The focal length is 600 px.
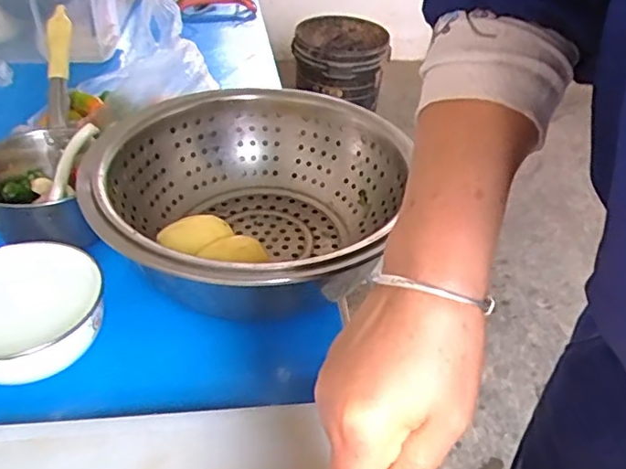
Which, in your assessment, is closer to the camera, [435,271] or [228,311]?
[435,271]

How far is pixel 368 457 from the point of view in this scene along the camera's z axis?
10.46 inches

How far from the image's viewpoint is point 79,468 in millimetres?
404

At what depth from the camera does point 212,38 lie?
3.917 ft

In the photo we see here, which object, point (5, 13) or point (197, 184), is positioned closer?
point (197, 184)

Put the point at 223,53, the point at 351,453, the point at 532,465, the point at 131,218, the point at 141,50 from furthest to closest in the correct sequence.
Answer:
the point at 223,53
the point at 141,50
the point at 131,218
the point at 532,465
the point at 351,453

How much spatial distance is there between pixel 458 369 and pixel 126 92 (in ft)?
2.378

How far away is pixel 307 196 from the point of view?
0.733 m

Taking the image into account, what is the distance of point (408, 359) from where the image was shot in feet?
0.891

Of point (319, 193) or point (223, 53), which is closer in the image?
point (319, 193)

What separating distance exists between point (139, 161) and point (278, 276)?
0.268m

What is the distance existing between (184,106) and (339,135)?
0.187m

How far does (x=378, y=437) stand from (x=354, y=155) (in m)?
0.478

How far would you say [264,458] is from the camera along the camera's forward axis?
1.379 feet

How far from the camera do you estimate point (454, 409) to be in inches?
10.77

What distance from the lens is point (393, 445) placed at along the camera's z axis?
0.268 m

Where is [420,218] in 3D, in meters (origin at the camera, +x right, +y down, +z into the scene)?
(0.055, -0.008, 0.302)

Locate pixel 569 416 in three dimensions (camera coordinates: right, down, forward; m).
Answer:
(0.186, 0.131, 0.431)

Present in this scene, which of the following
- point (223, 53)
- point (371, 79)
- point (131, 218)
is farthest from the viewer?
point (371, 79)

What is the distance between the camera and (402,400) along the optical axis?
267mm

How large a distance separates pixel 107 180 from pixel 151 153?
101 mm

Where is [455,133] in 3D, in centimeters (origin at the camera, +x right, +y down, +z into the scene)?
(7.5, -5.3, 31.4)
